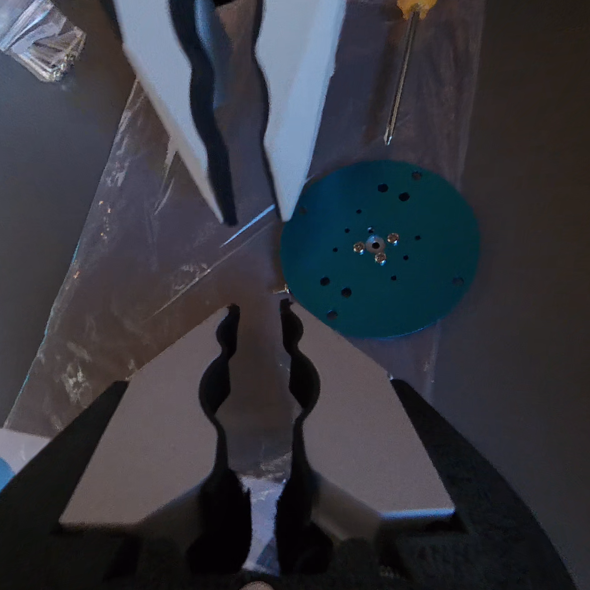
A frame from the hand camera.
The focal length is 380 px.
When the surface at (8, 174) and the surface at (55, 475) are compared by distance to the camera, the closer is the surface at (55, 475).
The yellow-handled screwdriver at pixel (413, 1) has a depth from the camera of 20.3 centimeters.
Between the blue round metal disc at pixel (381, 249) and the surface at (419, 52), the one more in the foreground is the blue round metal disc at pixel (381, 249).
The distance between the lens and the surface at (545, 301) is 15.7 centimeters.
